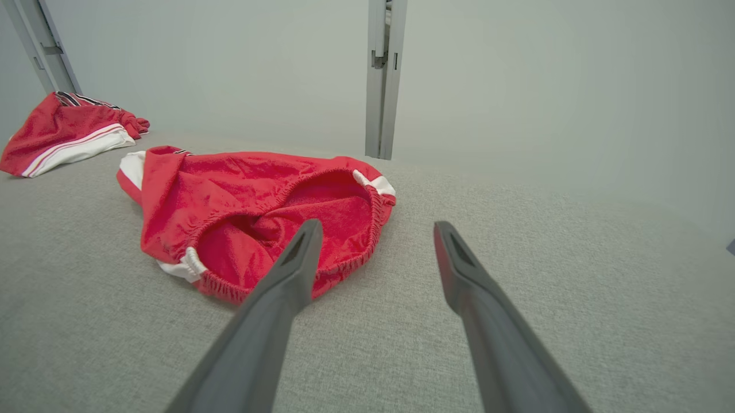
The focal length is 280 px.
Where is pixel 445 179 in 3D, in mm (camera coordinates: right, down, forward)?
(115, -37, 411)

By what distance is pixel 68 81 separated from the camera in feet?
2.813

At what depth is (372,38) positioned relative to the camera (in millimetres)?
638

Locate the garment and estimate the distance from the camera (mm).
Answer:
[252, 211], 250 mm

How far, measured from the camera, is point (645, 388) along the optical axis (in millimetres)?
175

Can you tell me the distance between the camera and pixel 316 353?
0.621 feet

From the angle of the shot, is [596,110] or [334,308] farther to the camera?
[596,110]

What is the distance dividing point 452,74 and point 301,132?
1.375 feet

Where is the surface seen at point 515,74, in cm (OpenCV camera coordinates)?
(32.3, -28.5, 60.8)

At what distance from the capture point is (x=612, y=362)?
0.189 meters

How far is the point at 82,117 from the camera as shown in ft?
1.473

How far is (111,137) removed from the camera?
0.461m

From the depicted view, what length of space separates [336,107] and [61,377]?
683mm

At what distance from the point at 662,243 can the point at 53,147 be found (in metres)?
0.832

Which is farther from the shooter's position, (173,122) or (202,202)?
(173,122)

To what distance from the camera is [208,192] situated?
0.867 feet

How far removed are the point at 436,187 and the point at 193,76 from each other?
0.777 metres

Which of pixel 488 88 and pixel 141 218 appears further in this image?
pixel 488 88
